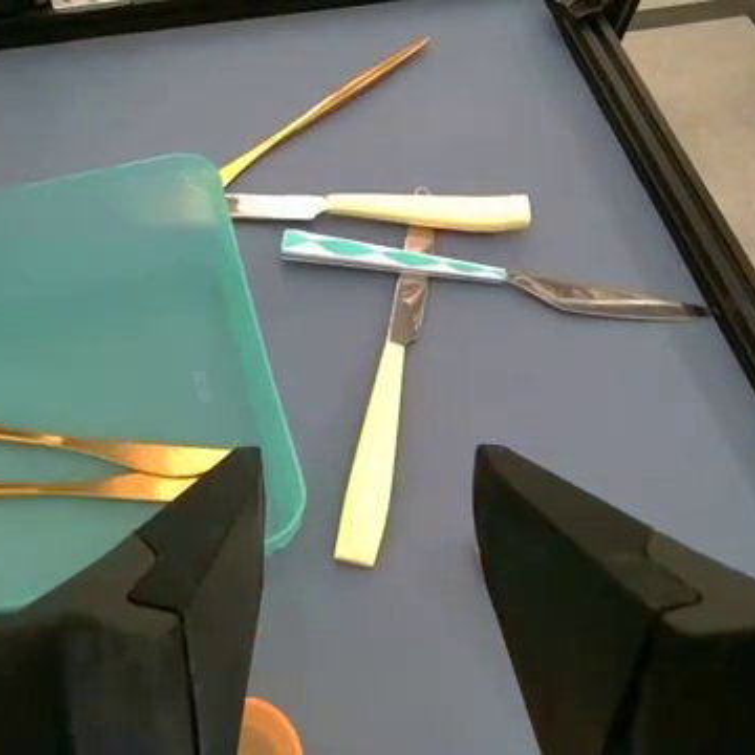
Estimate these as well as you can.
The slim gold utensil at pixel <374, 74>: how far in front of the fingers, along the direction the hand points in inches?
14.9 in
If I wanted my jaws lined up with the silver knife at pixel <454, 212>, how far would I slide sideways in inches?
2.7 in to the right
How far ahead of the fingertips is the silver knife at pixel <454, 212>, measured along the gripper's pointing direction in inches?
11.2 in
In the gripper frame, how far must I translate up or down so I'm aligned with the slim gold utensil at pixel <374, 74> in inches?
3.4 in up
